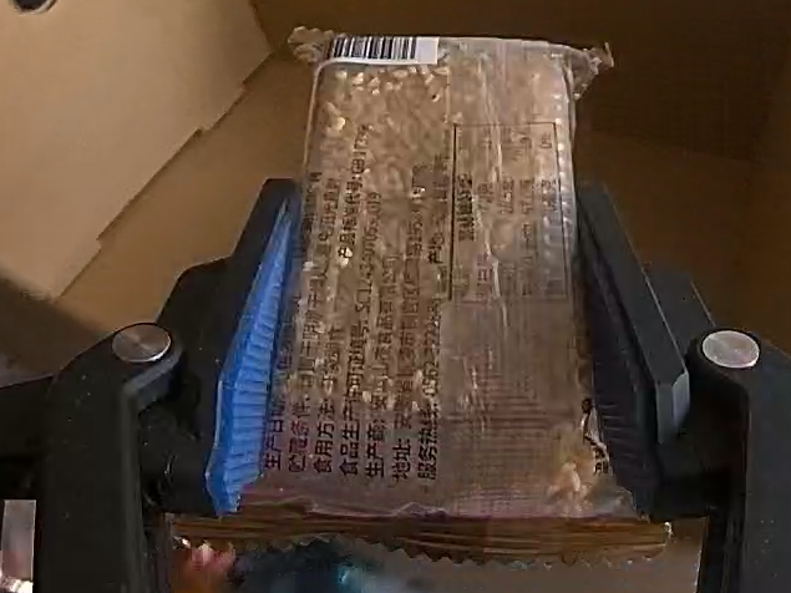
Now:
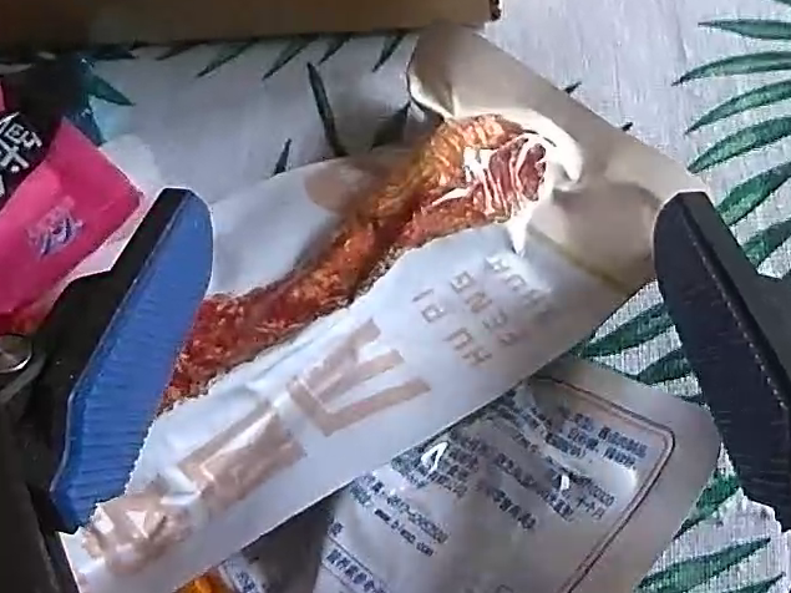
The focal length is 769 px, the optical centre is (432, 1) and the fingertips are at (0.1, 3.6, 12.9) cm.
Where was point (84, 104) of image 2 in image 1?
out of view
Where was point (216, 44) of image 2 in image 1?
[454, 592]
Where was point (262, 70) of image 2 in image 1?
out of view
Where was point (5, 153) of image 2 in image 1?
out of view
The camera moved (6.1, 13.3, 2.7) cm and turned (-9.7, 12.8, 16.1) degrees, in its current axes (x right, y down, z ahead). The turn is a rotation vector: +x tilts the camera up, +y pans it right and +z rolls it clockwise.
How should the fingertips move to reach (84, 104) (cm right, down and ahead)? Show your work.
In image 1: out of view, so can't triangulate
Depth ≈ 16.0 cm
Right of the camera ≈ -7.9 cm
Down from the camera ≈ 2.3 cm
Offset = (right, down, depth) − fingertips = (-7.9, 2.3, 16.0) − (0.1, 3.6, 12.9) = (-8.0, -1.3, 3.1) cm
Is that point where the fingertips would close? no
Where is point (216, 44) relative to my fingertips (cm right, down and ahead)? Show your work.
In image 1: (454, 592)
Lens distortion: too large to triangulate
Depth ≈ 18.4 cm
Right of the camera = (x − centre x) × depth ÷ focal length = (216 − 432) × 18.4 ÷ 769 = -5.2 cm
Down from the camera = (y − centre y) × depth ÷ focal length = (44 − 1) × 18.4 ÷ 769 = 1.0 cm
Offset = (right, down, depth) − fingertips = (-5.2, 1.0, 18.4) − (0.1, 3.6, 12.9) = (-5.3, -2.6, 5.5) cm
Is that point where the fingertips would close? no
